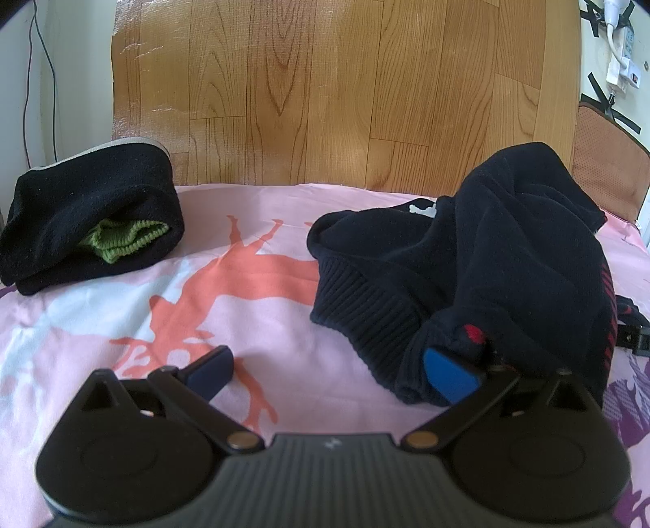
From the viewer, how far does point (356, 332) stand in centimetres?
14.7

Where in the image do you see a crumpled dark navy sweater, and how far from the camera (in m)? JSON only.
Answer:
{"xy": [508, 260], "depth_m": 0.141}

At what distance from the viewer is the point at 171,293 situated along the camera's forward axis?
0.609 feet

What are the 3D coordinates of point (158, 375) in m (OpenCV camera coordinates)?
(-0.058, 0.032, 0.083)

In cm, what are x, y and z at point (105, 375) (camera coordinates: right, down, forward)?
(-7.4, 3.2, 7.2)

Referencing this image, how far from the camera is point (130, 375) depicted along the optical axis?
0.419ft

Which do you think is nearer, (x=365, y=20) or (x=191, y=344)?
(x=191, y=344)

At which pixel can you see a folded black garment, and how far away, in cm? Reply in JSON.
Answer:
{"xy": [89, 219], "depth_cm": 16.6}

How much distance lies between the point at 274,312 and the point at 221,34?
0.398m

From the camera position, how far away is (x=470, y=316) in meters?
0.122

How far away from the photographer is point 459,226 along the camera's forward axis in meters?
0.198

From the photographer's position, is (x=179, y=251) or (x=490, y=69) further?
(x=490, y=69)

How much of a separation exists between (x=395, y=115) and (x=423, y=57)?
0.334 feet

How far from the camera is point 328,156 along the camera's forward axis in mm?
415

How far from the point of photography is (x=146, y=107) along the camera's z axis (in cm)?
34.2

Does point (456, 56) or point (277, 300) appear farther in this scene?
point (456, 56)

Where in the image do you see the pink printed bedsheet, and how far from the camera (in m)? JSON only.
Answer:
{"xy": [252, 309], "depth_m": 0.183}

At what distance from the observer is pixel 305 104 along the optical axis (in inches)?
14.54

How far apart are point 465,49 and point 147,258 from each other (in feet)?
1.559

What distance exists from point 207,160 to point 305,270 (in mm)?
300

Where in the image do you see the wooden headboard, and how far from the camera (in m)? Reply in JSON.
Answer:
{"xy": [325, 89], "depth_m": 0.358}
